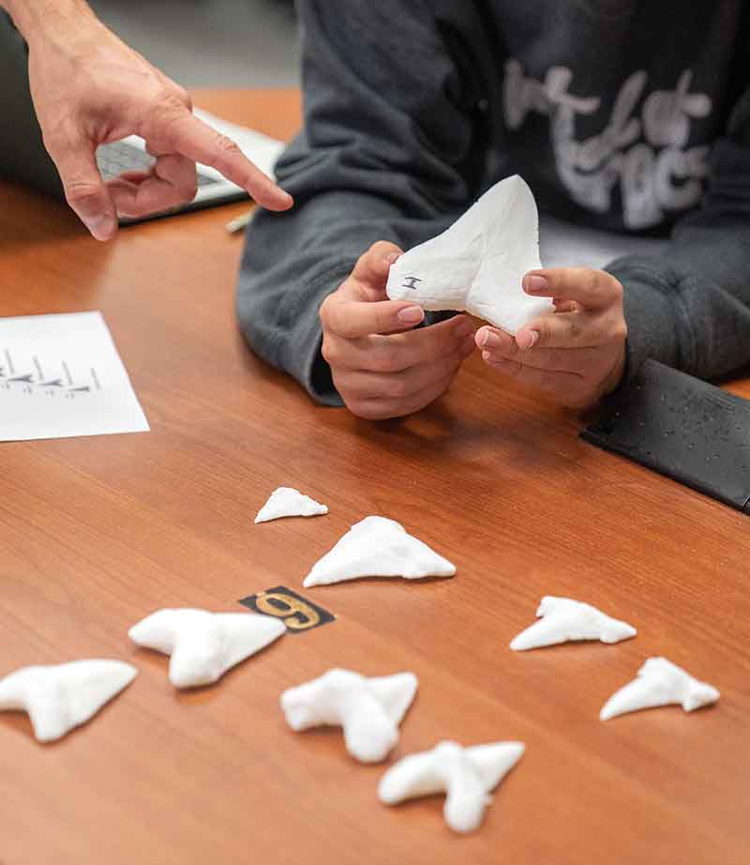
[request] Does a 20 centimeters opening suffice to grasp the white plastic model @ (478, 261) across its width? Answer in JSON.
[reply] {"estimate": true}
